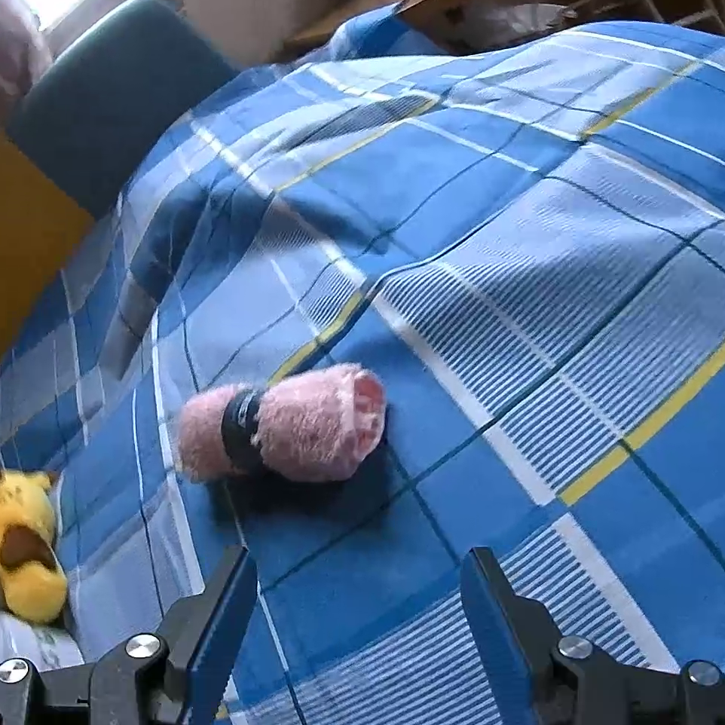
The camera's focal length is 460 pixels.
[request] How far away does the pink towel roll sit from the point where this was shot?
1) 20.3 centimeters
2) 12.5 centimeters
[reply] 1
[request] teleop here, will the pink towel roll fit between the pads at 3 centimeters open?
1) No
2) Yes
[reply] 1
